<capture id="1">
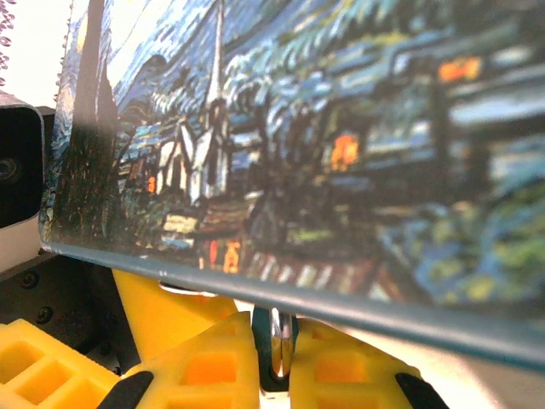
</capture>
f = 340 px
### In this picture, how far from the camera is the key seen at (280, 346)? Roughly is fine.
3 inches

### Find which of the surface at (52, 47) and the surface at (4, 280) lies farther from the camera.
The surface at (52, 47)

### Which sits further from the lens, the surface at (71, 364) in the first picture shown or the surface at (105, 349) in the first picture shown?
The surface at (105, 349) in the first picture shown

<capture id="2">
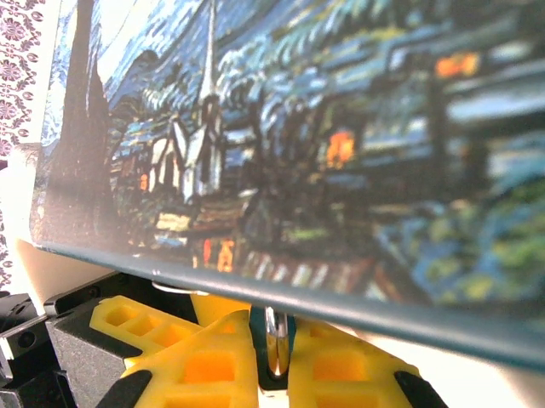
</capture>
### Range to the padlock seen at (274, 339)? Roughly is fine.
3 inches

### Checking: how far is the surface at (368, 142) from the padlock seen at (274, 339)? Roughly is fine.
2 inches

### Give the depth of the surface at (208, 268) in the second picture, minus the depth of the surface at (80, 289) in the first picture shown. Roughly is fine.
-3 inches

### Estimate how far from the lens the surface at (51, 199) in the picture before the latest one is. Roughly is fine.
5 inches

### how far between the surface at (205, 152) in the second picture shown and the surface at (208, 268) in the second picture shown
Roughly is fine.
1 inch

